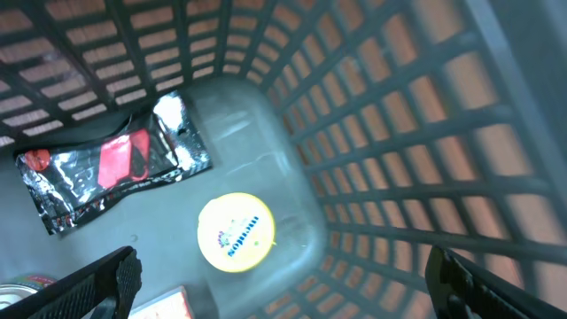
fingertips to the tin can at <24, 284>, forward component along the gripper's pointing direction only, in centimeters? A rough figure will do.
About 9 centimeters
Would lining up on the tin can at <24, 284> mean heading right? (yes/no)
No
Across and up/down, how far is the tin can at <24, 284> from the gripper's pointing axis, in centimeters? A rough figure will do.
Left: 21 centimeters and down: 12 centimeters
